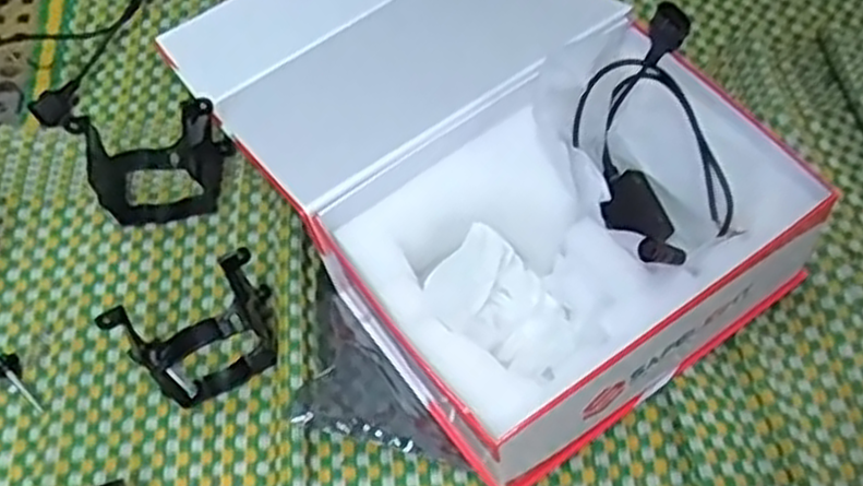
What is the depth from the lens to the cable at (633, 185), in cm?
55.7
